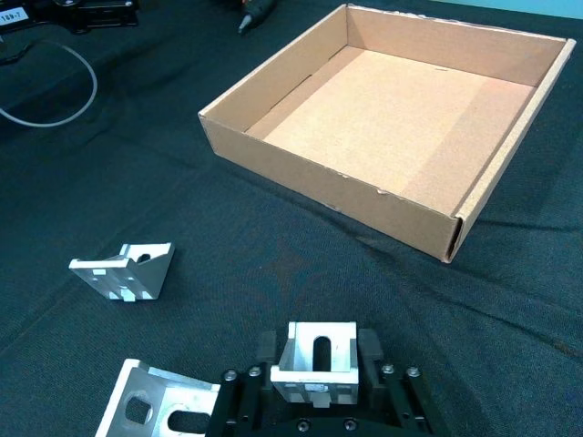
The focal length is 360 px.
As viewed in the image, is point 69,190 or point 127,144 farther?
point 127,144

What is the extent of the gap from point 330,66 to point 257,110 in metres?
0.102

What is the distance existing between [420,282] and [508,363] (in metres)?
0.056

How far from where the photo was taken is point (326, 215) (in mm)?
243

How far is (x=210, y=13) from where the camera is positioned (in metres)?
0.484

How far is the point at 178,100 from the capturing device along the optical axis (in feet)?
1.181

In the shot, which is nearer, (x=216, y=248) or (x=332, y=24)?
(x=216, y=248)

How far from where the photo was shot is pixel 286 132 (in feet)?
0.991

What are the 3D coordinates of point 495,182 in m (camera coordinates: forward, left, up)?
(0.212, -0.122, 0.022)

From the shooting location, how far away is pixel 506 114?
0.917 feet

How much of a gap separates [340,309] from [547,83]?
0.659ft

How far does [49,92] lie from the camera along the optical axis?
40.3 centimetres

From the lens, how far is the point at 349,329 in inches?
6.02

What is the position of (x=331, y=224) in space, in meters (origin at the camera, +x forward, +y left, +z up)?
(0.238, -0.027, -0.003)

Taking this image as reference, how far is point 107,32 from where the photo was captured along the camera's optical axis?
49.4 cm

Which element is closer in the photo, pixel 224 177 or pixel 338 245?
pixel 338 245

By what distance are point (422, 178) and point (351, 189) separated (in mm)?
65
